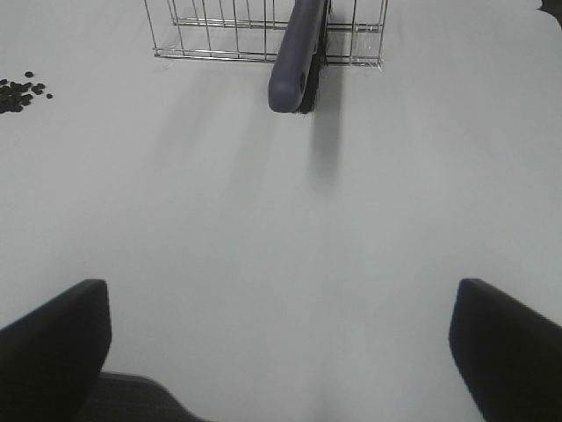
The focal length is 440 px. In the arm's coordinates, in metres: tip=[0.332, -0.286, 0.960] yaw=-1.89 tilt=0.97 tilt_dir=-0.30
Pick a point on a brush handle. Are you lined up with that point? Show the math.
Brush handle: at (294, 53)
Going straight down, the gripper lands: below the image
Offset right in the image ≈ 0.011 m
Offset up in the image ≈ 0.252 m
Image right, in the arm's axes = (cos(yaw), sin(yaw)) = (cos(-1.89), sin(-1.89)) = (-0.314, -0.949)
Image up, in the arm's axes = (-sin(yaw), cos(yaw)) = (0.949, -0.314)
Move = offset right × image right + offset up × image up = 0.011 × (-0.314, -0.949) + 0.252 × (0.949, -0.314) = (0.236, -0.090) m
Target = tip + move = (0.332, -0.286) + (0.236, -0.090) = (0.568, -0.376) m
Length of the move = √(0.236² + (-0.090)²) = 0.253 m
Lined up (within 0.02 m)? 0.253 ≥ 0.02, so no
